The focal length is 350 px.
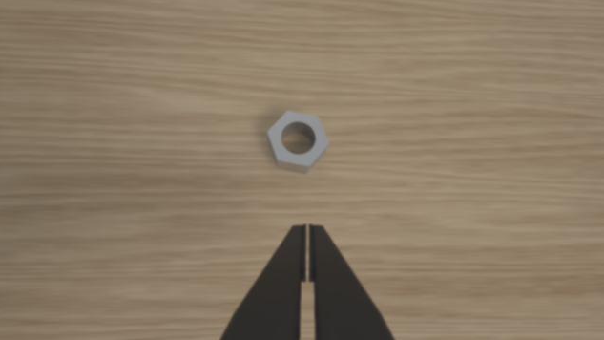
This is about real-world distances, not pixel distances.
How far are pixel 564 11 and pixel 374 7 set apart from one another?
0.183 meters

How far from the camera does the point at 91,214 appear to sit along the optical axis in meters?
0.241

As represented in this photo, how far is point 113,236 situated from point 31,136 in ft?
0.316

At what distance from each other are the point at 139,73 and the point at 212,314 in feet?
0.615

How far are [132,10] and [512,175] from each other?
333 millimetres

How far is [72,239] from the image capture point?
235 millimetres

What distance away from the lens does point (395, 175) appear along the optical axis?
0.880ft

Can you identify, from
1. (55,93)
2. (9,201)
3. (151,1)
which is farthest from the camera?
(151,1)

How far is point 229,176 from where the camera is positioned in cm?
25.7

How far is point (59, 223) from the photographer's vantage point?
237mm

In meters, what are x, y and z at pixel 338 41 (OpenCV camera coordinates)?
(0.031, -0.109, 0.299)

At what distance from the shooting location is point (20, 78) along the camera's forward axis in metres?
0.265

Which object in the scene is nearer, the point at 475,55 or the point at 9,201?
the point at 9,201

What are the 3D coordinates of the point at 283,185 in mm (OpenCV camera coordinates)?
(-13, 12, 258)

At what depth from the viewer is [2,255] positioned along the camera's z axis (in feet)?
0.750

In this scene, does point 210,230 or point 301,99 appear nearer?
point 210,230

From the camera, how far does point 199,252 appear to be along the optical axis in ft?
0.786
